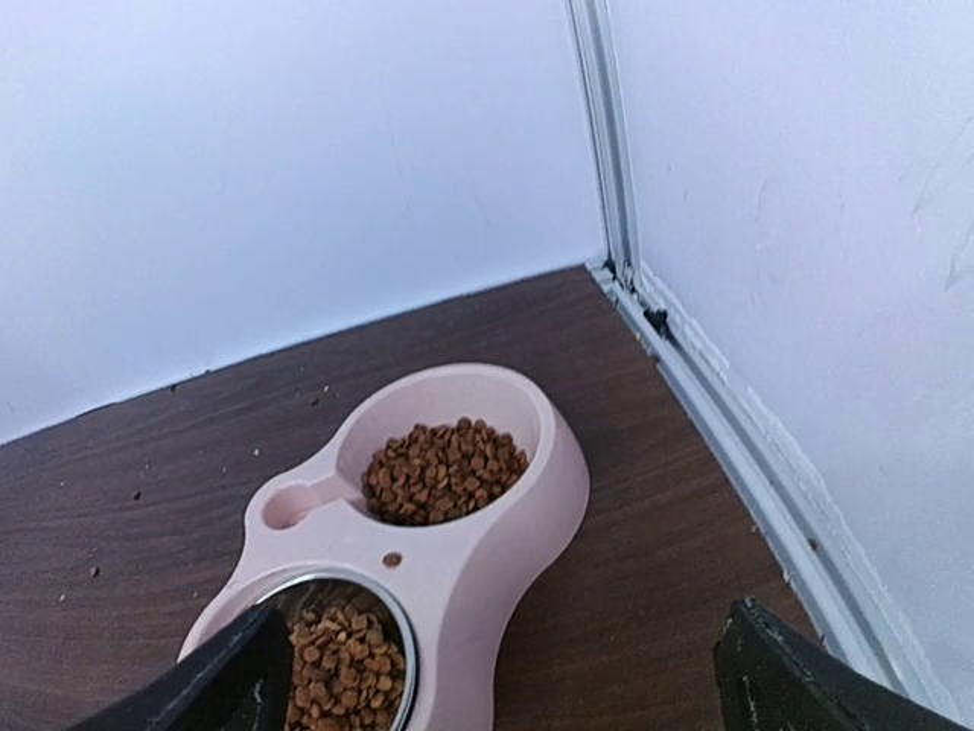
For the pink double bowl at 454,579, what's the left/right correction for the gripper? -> I'd say 0.8 in left.
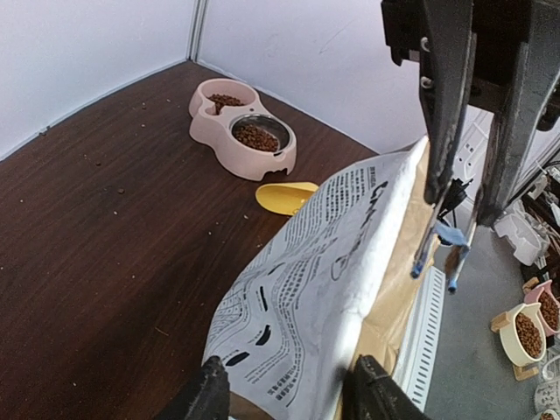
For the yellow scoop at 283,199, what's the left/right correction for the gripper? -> I'd say 0.5 in left.
